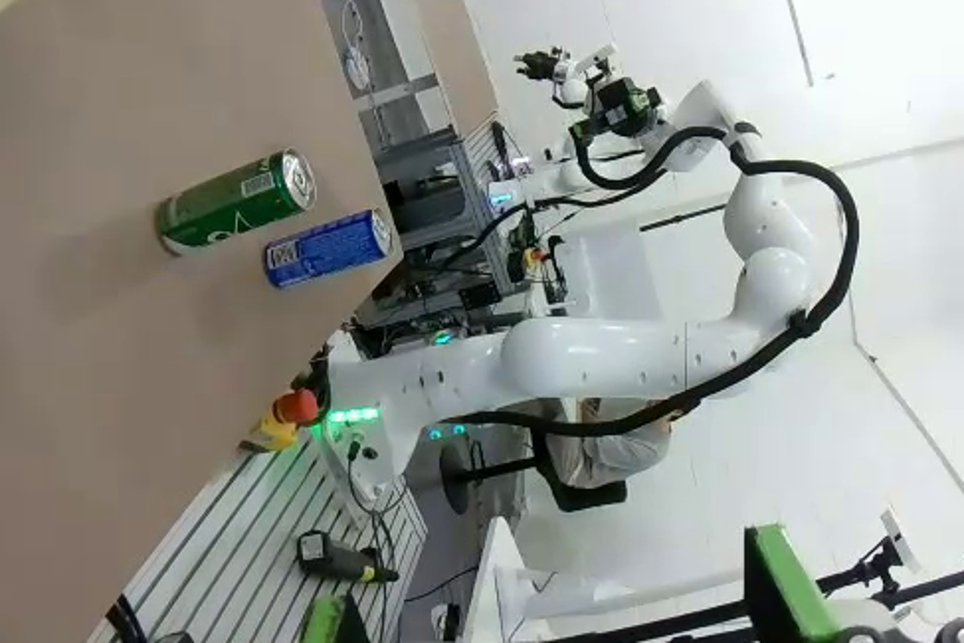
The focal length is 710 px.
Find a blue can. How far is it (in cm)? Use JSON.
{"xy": [337, 246], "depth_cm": 70.1}
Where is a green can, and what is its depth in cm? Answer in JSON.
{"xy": [268, 190], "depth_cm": 51.8}
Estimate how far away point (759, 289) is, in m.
0.89
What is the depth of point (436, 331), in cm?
302.4
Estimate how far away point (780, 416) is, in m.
4.07
